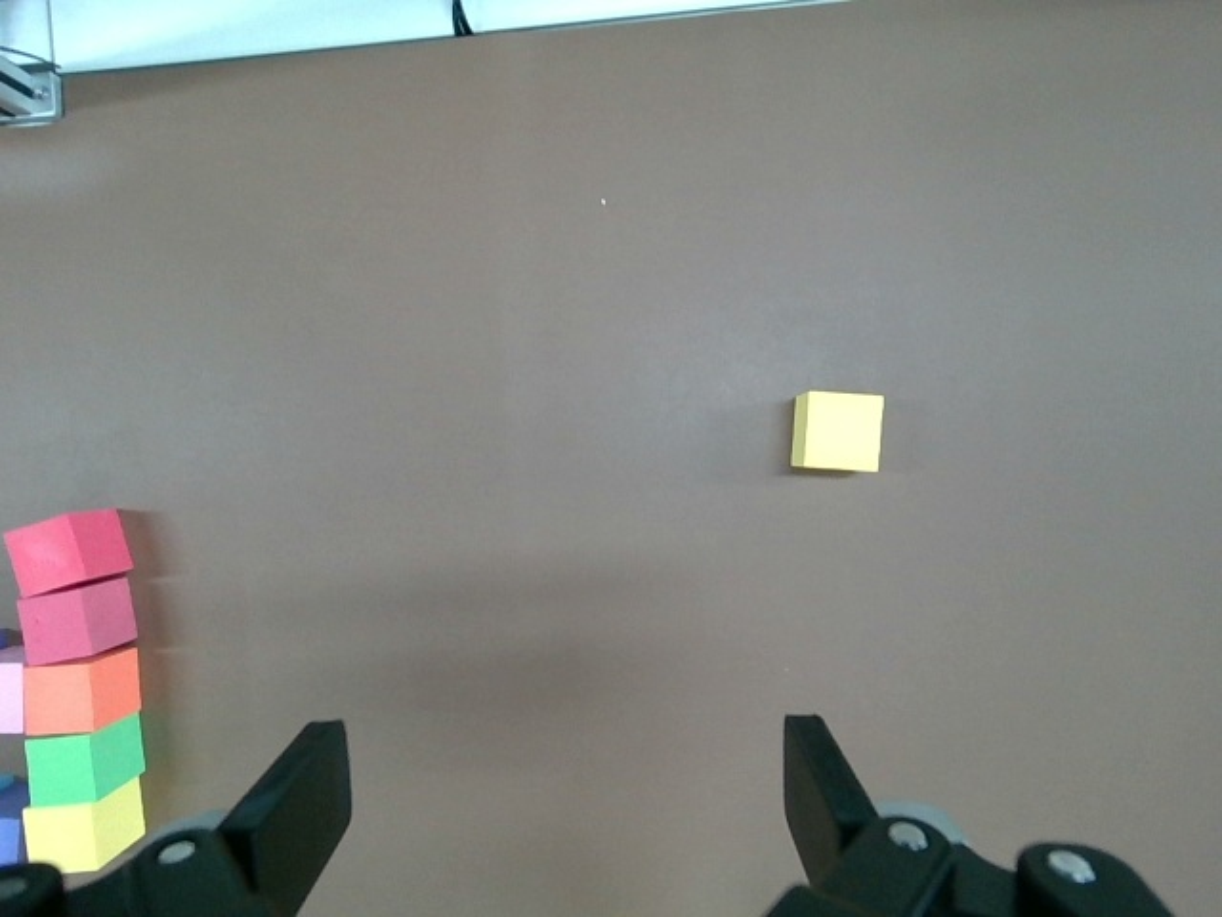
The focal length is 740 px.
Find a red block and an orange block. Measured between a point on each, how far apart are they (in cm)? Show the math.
Red block: at (73, 549), depth ≈ 63.4 cm
Orange block: at (83, 696), depth ≈ 63.9 cm
Difference in the image plane ≈ 12.9 cm
Depth difference = 63.9 - 63.4 = 0.5 cm
Straight-line distance = √(difference in the image plane² + depth difference²) = √(12.9² + 0.5²) = 12.9 cm
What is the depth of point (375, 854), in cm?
68.9
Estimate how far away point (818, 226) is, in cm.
65.6
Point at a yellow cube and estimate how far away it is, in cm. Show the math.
Location: (837, 425)
Edge pixels: (795, 428), (881, 434)
Apparent size = √((881 - 795)² + (434 - 428)²) = 86 px
Real size ≈ 6.8 cm
Distance from the camera = focal length × real size / apparent size = 740 × 6.8 / 86 = 58.5 cm
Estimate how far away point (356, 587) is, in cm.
68.6
